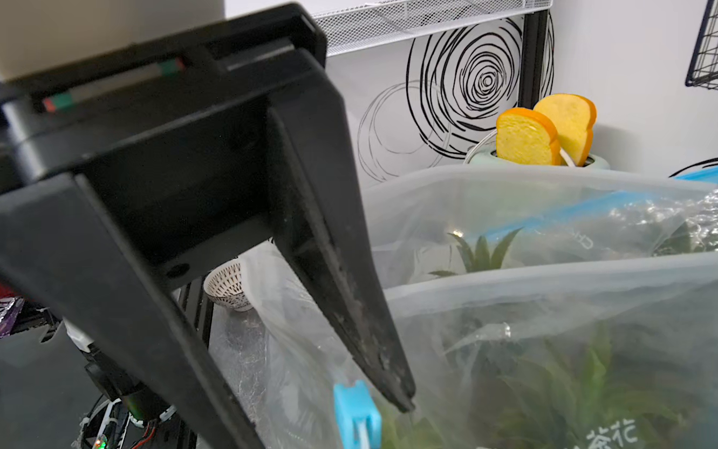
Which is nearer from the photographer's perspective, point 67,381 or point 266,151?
point 266,151

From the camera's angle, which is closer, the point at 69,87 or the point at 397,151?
the point at 69,87

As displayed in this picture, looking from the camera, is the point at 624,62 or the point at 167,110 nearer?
the point at 167,110

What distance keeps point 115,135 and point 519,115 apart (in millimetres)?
569

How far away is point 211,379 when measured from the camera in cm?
7.1

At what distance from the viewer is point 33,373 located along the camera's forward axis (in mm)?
578

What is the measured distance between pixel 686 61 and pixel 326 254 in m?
0.645

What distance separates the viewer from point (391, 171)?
78.5 cm

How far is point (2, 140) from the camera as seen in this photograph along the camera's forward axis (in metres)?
0.074

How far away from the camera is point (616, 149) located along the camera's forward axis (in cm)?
63.0

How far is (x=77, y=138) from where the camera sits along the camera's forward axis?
73 millimetres

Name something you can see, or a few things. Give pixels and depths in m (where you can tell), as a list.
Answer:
- blue slider (352,417): 0.080 m
- pineapple (575,388)
- clear zip-top bag (637,304)

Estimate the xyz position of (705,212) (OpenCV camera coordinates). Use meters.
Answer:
(0.214, -0.006, 0.224)

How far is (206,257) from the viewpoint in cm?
12.3

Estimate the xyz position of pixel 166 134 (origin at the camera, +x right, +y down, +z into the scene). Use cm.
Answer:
(-4.1, -1.8, 8.0)

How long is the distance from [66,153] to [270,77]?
0.147 feet

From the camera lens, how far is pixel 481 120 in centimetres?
79.5

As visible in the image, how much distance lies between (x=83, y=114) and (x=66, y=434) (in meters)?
0.594
